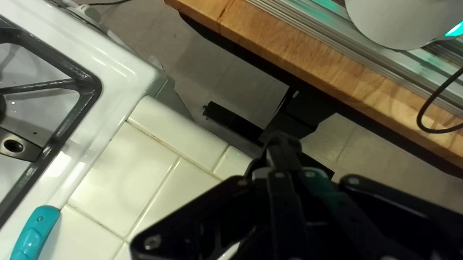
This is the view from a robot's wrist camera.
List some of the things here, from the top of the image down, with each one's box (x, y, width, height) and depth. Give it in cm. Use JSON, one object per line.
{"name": "white gas stove", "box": [0, 0, 168, 259], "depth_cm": 31.5}
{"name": "teal handle utensil", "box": [10, 205, 50, 55], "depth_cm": 27.8}

